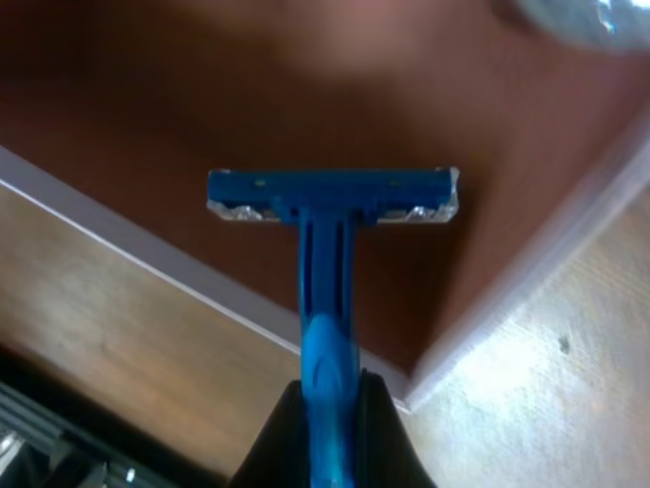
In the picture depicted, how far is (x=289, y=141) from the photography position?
0.200 m

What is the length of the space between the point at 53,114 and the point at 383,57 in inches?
5.26

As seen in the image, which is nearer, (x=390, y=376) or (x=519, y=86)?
(x=390, y=376)

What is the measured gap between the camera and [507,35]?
0.162 metres

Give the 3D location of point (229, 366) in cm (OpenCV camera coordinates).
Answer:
(-6.1, 7.8, 28.0)

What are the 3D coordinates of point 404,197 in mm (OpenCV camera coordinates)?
(16, -10, 91)

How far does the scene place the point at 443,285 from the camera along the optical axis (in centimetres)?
16.5

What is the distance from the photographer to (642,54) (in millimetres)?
155

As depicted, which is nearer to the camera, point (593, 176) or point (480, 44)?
point (593, 176)

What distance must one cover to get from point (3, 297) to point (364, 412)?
33.1cm

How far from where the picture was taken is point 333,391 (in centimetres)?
8.0

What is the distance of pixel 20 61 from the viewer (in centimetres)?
17.5

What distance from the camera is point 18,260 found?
28.5 cm

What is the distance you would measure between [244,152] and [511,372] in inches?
6.85

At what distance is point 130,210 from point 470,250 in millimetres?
121

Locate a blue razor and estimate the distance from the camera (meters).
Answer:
(325, 271), 0.087 meters

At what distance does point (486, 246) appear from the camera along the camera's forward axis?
0.149 m

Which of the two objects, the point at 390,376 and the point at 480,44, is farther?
the point at 480,44
